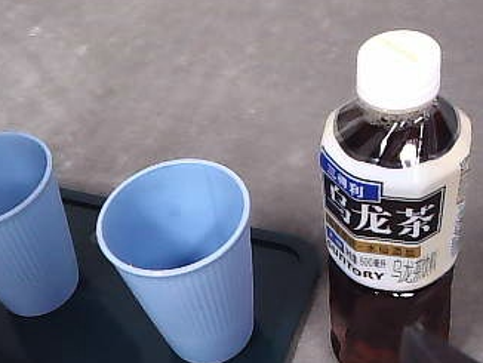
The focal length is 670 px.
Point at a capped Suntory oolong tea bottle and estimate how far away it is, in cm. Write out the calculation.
Pixel: (391, 215)
Edge pixels: (323, 202), (461, 218)
Size in the image = √((461 - 323)² + (218 - 202)²) = 139 px
True size ≈ 5.8 cm
Distance = focal length × true size / size in the image = 670 × 5.8 / 139 = 28.0 cm
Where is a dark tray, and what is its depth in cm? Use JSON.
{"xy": [277, 348], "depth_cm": 40.1}
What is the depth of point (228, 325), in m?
0.378
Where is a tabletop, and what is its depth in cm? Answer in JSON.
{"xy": [151, 30], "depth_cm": 67.9}
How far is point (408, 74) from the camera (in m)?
0.248
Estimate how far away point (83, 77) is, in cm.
64.4
